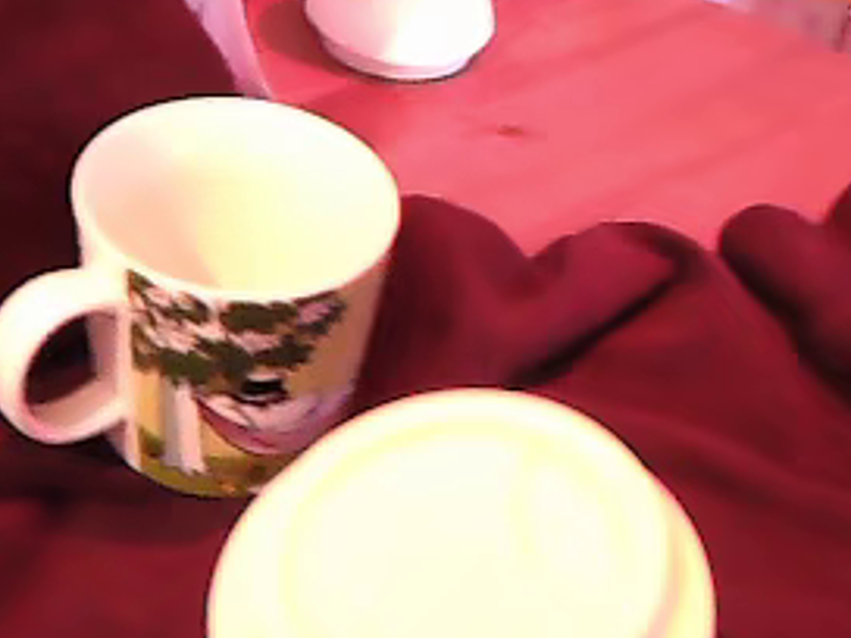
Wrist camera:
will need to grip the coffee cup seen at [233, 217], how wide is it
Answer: Looks like 7.5 centimetres.
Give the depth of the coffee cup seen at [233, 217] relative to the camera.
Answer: 38.9 centimetres.
